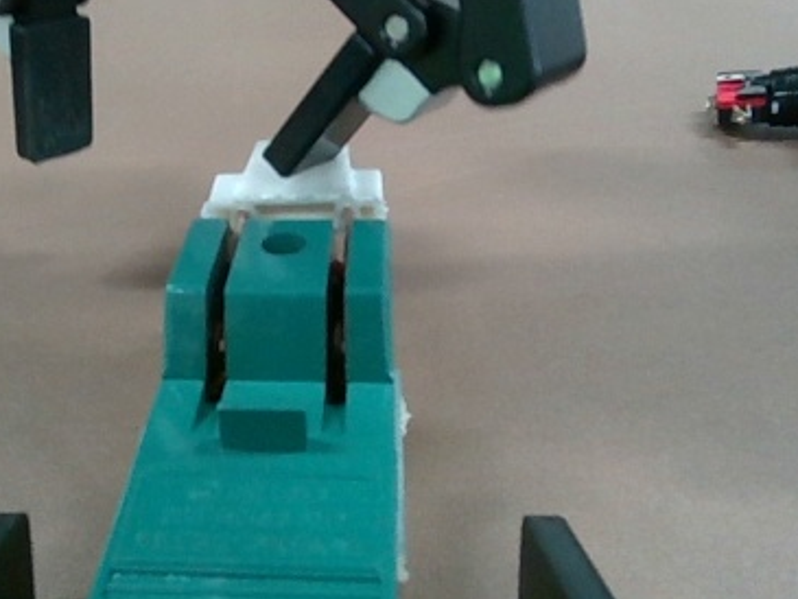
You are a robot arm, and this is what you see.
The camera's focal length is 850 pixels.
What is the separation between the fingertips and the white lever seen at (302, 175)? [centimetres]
9 centimetres

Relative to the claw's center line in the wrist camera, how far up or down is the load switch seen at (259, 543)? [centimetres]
up by 2 centimetres

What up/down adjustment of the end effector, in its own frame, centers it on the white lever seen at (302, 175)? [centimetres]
up by 8 centimetres

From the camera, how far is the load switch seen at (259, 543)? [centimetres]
12 centimetres

